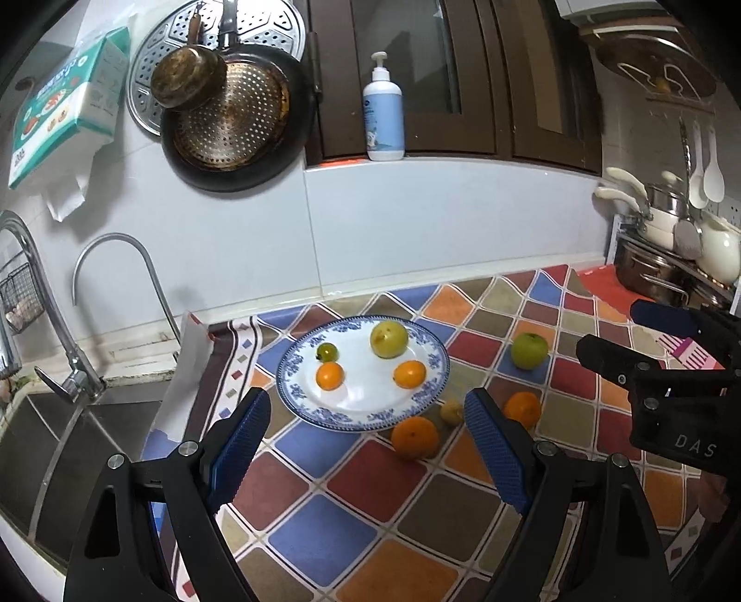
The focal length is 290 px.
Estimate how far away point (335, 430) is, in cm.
26.5
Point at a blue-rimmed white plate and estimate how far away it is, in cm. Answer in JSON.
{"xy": [296, 393], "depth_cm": 31.7}
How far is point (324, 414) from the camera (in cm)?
28.7
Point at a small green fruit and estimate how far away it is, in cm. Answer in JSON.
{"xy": [326, 352], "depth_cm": 36.5}
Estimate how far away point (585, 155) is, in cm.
47.6
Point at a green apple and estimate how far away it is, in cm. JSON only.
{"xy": [529, 350], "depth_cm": 30.3}
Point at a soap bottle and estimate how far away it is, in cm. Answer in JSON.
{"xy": [382, 111], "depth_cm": 33.9}
